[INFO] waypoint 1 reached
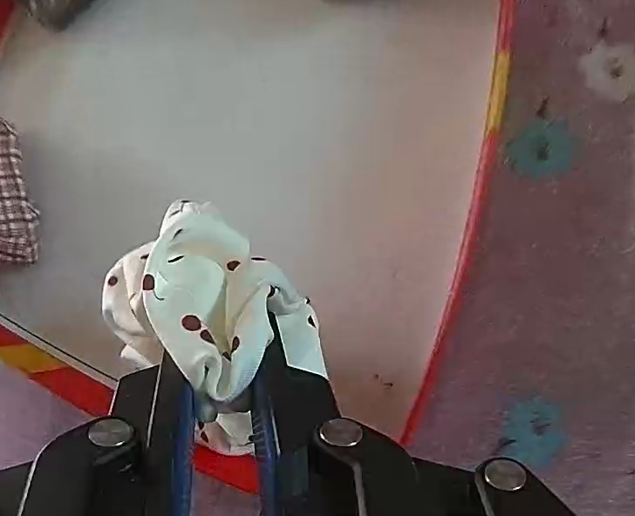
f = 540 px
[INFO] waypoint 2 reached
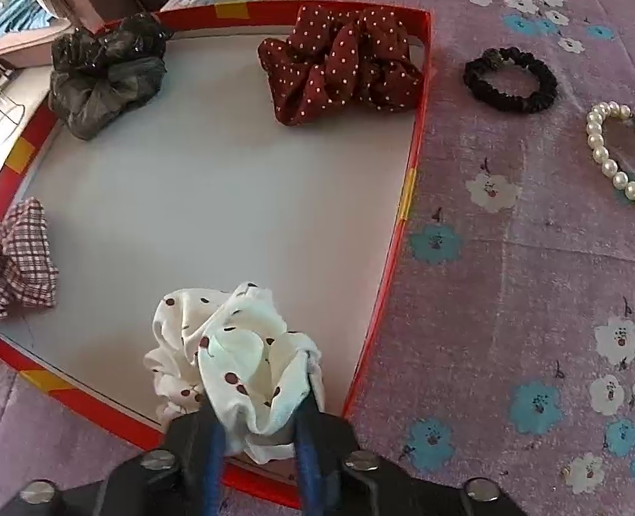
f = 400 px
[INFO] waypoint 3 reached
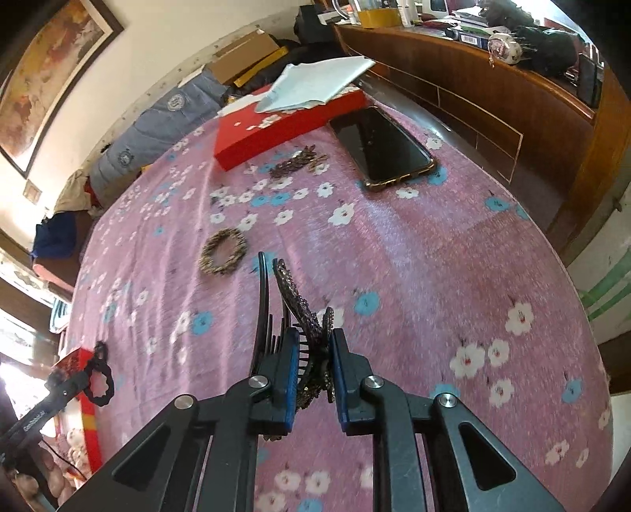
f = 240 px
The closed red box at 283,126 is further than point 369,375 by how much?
About 210 mm.
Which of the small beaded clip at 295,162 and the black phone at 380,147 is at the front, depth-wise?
The black phone.
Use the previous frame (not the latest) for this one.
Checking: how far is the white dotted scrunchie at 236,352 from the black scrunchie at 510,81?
About 222 mm.
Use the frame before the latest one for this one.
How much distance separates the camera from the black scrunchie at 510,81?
About 207 mm.
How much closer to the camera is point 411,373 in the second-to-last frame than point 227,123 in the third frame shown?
202 mm.
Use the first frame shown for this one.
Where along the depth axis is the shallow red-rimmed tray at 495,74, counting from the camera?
About 146 mm.
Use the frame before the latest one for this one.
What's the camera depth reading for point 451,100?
About 208 mm.
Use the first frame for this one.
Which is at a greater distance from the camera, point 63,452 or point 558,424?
Point 558,424.
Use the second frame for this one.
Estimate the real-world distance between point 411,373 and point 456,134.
About 126 mm.
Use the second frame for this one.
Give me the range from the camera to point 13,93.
About 1901 mm.
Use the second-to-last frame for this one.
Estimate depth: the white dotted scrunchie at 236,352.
About 105 mm.
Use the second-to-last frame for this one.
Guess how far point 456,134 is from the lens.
About 199 mm.
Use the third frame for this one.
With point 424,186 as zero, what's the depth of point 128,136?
About 931 mm.
